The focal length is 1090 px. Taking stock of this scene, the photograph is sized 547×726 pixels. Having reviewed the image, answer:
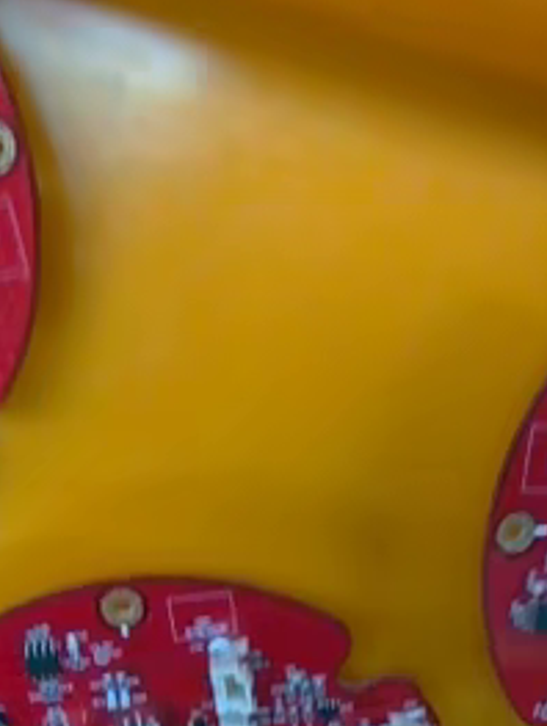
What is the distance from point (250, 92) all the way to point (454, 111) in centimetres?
2.9

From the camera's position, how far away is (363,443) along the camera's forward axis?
167 mm

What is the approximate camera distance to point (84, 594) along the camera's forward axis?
15.4cm

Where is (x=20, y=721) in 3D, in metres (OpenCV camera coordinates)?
(-0.038, 0.054, 0.159)

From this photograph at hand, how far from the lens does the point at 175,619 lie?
156 millimetres

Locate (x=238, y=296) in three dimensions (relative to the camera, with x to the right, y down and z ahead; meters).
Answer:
(-0.005, -0.009, 0.162)

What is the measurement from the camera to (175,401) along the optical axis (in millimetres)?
164

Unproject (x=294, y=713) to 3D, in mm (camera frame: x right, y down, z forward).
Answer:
(3, 54, 162)

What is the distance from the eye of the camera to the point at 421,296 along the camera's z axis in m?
0.163

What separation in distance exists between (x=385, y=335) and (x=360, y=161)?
0.082ft

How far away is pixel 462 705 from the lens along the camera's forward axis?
176mm

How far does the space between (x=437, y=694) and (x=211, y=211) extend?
3.37 inches

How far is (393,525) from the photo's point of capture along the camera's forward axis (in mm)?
169

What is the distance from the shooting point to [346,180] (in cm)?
16.0

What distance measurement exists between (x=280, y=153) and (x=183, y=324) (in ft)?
0.091

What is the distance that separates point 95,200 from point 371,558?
0.223 feet

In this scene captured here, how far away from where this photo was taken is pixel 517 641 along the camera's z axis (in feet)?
0.521
